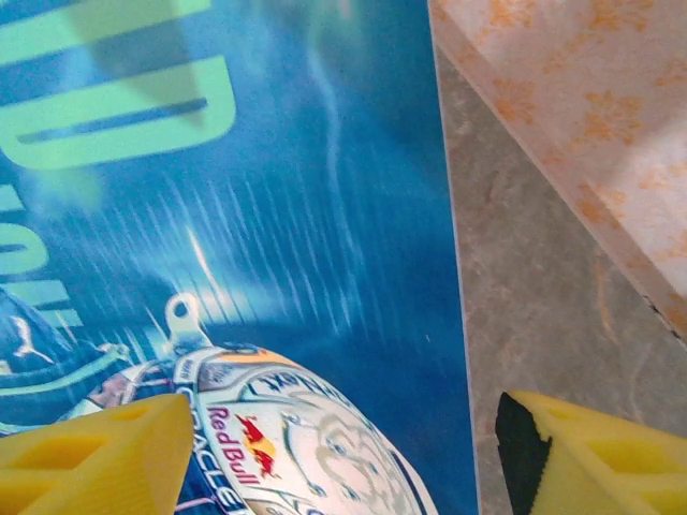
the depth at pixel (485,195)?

Roughly 36 centimetres.

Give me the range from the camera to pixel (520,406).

8 centimetres.

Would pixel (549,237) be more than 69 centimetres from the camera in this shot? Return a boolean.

False

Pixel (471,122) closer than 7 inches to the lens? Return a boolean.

False

